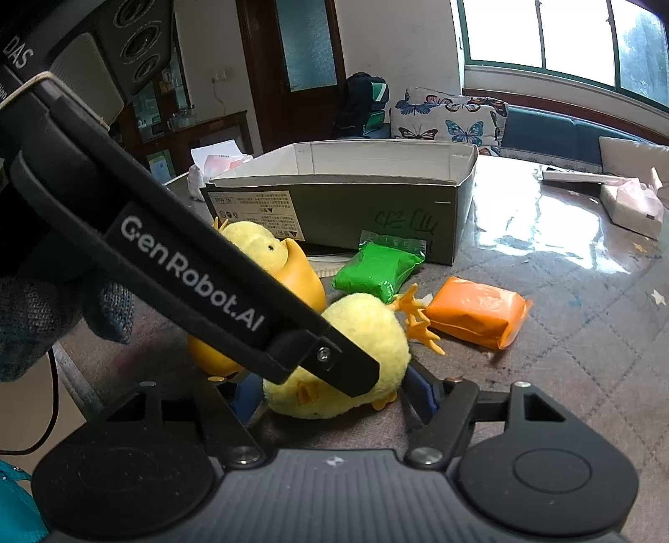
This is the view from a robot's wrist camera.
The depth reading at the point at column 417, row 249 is 9.5 in.
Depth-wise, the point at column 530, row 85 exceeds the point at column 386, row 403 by 57.4 in.
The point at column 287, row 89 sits 87.9 in from the camera.
